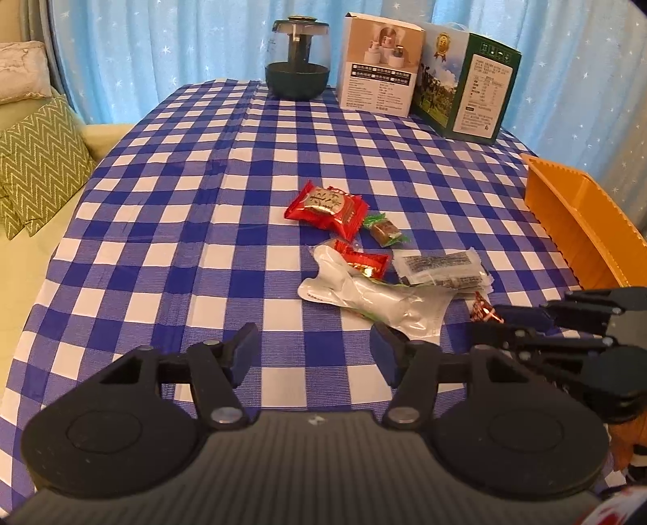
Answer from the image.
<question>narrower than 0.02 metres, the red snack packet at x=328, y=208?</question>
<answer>nope</answer>
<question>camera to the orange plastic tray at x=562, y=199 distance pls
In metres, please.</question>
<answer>Somewhere near 0.266 metres.</answer>
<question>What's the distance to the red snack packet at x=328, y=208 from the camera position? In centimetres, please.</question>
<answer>Roughly 26.2 centimetres from the viewpoint.</answer>
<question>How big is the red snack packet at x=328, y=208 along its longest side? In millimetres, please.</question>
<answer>65 millimetres.</answer>
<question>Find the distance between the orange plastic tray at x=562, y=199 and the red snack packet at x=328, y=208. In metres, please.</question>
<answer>~0.285 metres</answer>
